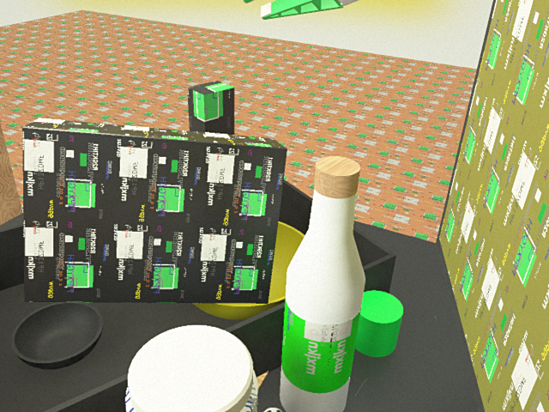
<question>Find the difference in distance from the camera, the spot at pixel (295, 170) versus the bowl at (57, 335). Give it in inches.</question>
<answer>Along the optical axis, the spot at pixel (295, 170) is offset behind the bowl at (57, 335) by 86.1 inches.</answer>
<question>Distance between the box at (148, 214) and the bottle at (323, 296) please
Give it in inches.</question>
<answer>From the box at (148, 214) to the bottle at (323, 296) it is 6.6 inches.</answer>
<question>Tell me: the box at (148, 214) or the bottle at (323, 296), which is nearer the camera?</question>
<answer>Between the box at (148, 214) and the bottle at (323, 296), the lens is nearest to the bottle.</answer>
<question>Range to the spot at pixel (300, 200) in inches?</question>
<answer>Measured from the camera, the spot at pixel (300, 200) is 25.0 inches away.</answer>
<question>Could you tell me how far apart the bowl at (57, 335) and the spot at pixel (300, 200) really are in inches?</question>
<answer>The real-world distance between the bowl at (57, 335) and the spot at pixel (300, 200) is approximately 12.1 inches.</answer>
